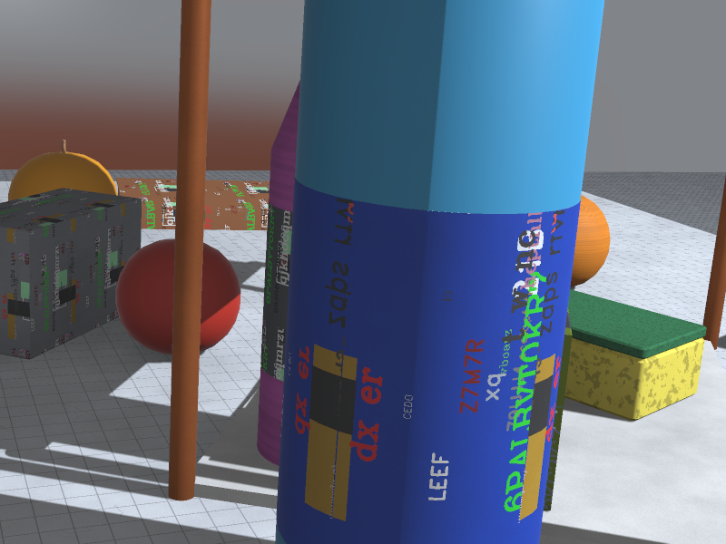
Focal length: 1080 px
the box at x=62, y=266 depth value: 62.1 centimetres
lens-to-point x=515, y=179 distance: 29.2 centimetres
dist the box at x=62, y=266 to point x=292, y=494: 33.1 centimetres
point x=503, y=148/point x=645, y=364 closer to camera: point x=503, y=148
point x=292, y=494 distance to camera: 33.6 centimetres
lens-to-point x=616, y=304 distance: 62.9 centimetres
